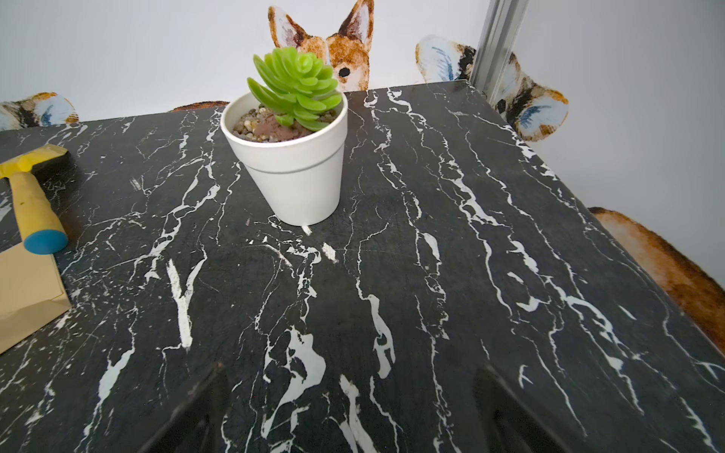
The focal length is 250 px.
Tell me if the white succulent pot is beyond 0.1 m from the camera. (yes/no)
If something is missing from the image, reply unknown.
yes
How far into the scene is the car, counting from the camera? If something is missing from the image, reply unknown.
unknown
